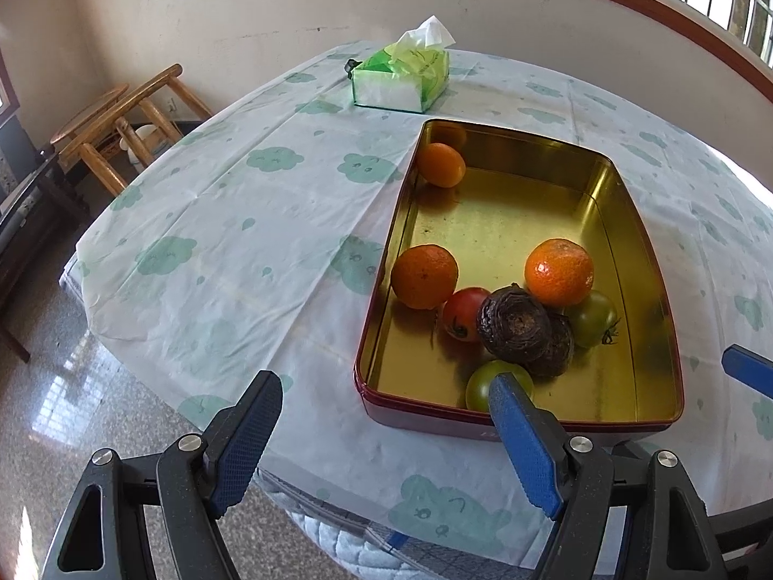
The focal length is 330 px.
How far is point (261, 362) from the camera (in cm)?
18.7
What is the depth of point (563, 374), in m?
0.17
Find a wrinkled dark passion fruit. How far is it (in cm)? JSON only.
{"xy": [512, 324], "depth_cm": 14.9}
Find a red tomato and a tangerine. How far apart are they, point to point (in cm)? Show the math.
Red tomato: at (462, 307), depth ≈ 17.8 cm
Tangerine: at (423, 270), depth ≈ 17.7 cm
Difference across the image ≈ 2.9 cm
Depth difference = 17.8 - 17.7 = 0.1 cm
Total distance = sqrt(difference across the image^2 + depth difference^2) = sqrt(2.9^2 + 0.1^2) = 2.9 cm
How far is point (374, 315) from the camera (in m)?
0.16
